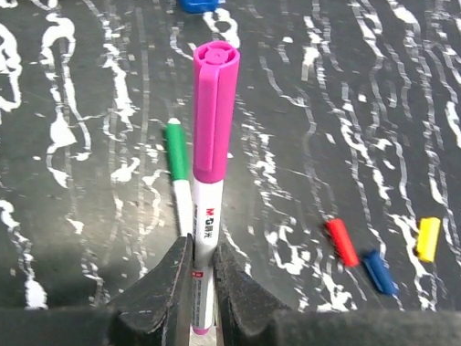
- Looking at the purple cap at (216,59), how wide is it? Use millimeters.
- 11 mm
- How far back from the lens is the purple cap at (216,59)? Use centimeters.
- 9.3 cm
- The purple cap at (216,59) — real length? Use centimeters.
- 4.2 cm
